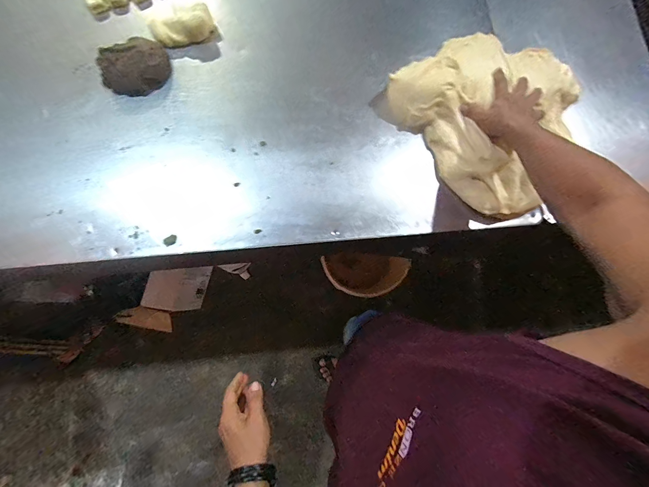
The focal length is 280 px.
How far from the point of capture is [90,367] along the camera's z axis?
118.8 centimetres

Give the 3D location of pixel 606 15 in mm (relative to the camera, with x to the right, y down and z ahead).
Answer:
(663, -538, 660)

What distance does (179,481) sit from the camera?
1.17m

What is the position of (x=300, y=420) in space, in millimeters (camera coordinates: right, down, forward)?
(-103, 764, 1212)

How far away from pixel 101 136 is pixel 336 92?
489mm

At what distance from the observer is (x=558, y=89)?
21.65 inches

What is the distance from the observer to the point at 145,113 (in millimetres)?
579

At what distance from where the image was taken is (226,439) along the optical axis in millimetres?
377

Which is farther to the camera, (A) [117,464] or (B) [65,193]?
(A) [117,464]

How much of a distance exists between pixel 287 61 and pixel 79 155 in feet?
1.53

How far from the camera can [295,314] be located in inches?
52.40

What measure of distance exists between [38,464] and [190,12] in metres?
1.81

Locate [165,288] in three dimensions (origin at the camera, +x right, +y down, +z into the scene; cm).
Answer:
(-63.4, 17.8, 111.7)

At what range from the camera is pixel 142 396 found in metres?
1.18

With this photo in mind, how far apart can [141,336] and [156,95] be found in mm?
1004

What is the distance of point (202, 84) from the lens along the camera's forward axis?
60.3cm

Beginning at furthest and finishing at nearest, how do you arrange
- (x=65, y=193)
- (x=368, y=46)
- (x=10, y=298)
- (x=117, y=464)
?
1. (x=117, y=464)
2. (x=10, y=298)
3. (x=368, y=46)
4. (x=65, y=193)

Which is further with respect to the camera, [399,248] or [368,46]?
[399,248]

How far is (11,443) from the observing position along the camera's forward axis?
3.911 ft

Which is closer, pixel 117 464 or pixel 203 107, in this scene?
pixel 203 107

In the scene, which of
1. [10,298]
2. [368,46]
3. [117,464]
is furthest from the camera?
[117,464]

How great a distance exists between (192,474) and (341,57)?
1606 millimetres

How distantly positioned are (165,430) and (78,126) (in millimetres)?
1204
